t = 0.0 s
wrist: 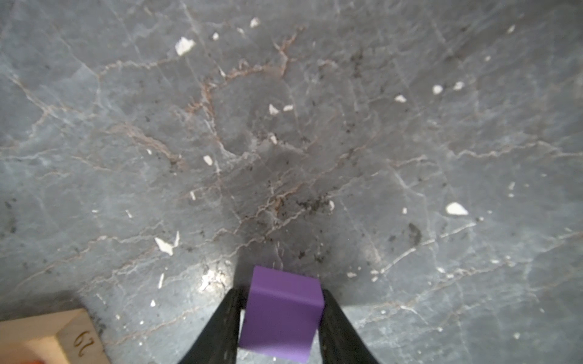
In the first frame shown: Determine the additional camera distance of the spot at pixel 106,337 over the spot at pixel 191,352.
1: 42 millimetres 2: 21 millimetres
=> 1
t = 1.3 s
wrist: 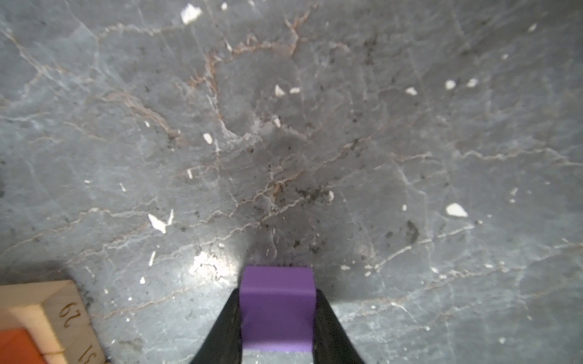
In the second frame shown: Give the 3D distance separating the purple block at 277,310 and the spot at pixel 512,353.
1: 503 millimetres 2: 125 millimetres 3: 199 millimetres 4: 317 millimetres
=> 2
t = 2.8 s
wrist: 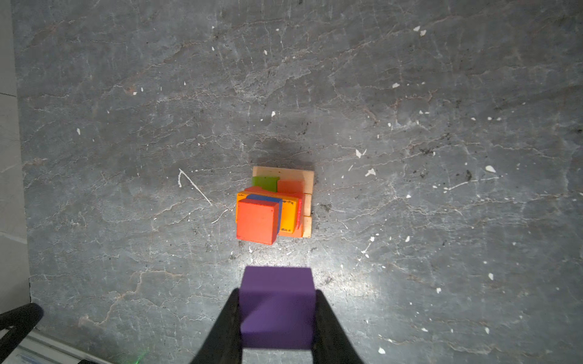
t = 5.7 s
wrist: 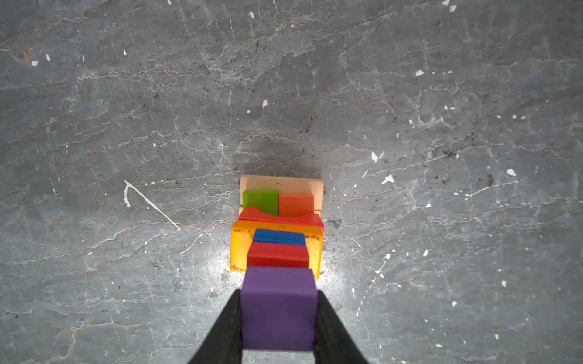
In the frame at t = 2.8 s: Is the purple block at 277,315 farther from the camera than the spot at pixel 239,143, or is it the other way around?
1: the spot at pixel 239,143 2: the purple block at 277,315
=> 1
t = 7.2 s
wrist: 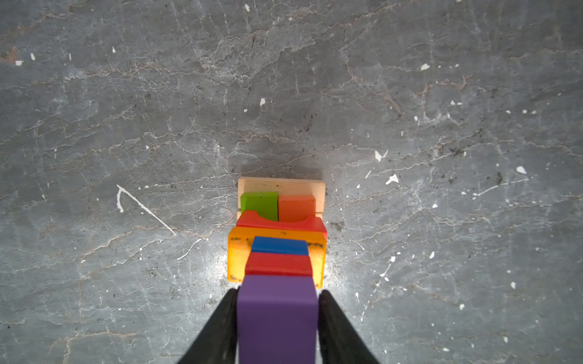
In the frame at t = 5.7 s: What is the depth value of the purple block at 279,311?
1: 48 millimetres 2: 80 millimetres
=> 2
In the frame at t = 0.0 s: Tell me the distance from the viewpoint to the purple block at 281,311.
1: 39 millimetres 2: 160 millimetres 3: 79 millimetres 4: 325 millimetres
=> 3
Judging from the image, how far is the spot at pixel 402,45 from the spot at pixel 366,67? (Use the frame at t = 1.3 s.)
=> 13 millimetres.
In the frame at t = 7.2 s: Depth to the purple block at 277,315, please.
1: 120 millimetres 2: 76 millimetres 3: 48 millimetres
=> 2
